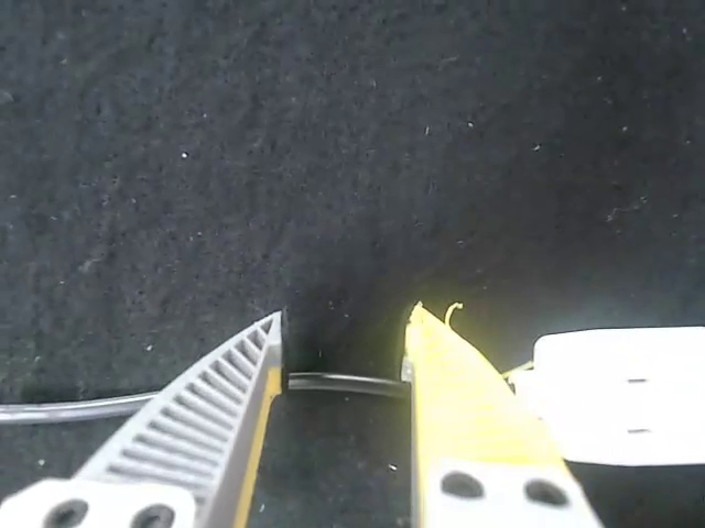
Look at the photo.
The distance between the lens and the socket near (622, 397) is 115 millimeters.
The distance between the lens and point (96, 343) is 131 millimeters.
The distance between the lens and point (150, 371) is 132 millimeters.
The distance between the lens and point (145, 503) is 68 millimeters.
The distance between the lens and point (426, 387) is 98 millimeters.
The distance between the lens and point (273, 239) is 131 millimeters.
